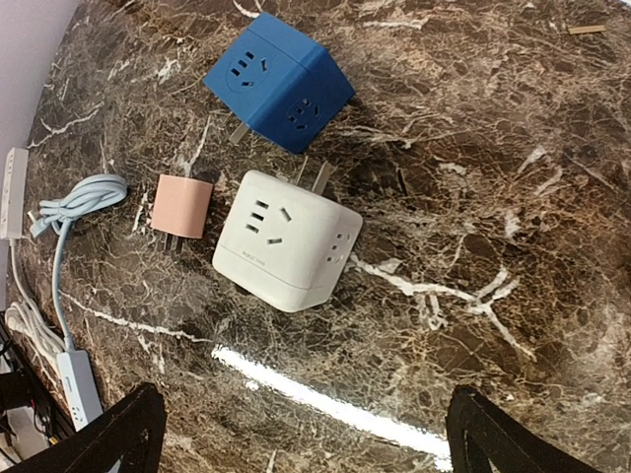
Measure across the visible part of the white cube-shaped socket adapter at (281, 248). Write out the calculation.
Real span ≈ 5.6 cm
Opposite edges: (261, 297), (307, 190)
Span in pixels = √((307 - 261)² + (297 - 190)²) = 116 px
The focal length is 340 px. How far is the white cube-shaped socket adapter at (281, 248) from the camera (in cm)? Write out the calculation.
Distance from the camera = focal length · real span / span in pixels = 340 · 5.6 / 116 = 16.4 cm
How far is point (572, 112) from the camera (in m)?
0.149
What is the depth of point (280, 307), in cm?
15.9
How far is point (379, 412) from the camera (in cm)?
18.8
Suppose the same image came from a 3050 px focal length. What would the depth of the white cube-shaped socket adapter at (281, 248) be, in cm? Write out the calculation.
Distance from the camera = focal length · real span / span in pixels = 3050 · 5.6 / 116 = 147.2 cm
